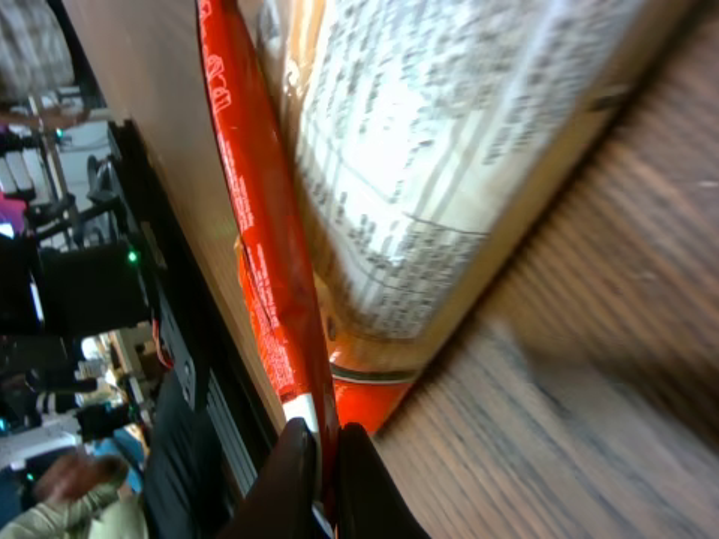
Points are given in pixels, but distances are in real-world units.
- How far is the spot at pixel (292,234) to the spot at pixel (244,129)?
- 0.9 inches
- What's the z-distance of the spot at pixel (652,440) from the camera?
- 3.4 inches
- how about the spot at pixel (114,138), is it farther than 7 inches from the camera
(yes/no)
- yes
- I'm trying to figure out how much farther back the spot at pixel (240,458) is than the spot at pixel (259,232). Any idea?
- 7.4 inches
- Next: depth of the spot at pixel (177,482) minus depth of the spot at pixel (292,234).
- 43.2 inches
- Determine the distance from the spot at pixel (240,458) to the spot at pixel (652,440).
- 9.8 inches
- Distance, the spot at pixel (114,138) to the spot at pixel (177,482)?
- 42.0 inches
